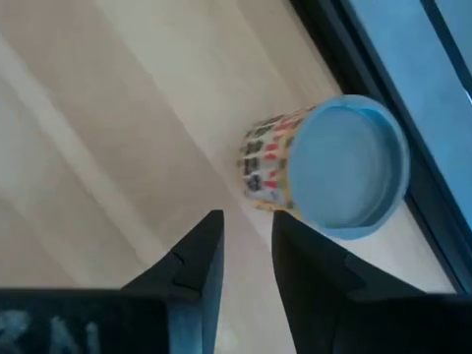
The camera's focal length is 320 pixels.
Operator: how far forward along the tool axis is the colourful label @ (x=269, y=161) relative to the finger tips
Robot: 0.050 meters
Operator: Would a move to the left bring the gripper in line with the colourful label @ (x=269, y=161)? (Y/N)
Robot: N
